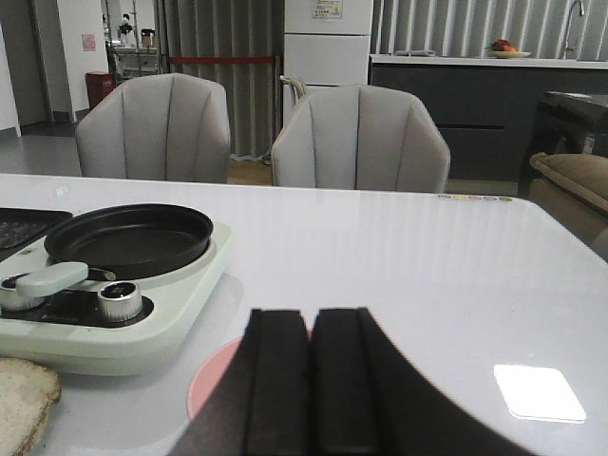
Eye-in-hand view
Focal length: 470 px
The estimated depth of the surface at 125,408 from the camera is 370 millimeters.
The estimated depth of the surface at 283,138 from the camera is 1256 millimeters.
The estimated depth of the surface at 503,216 from the camera is 799 millimeters.
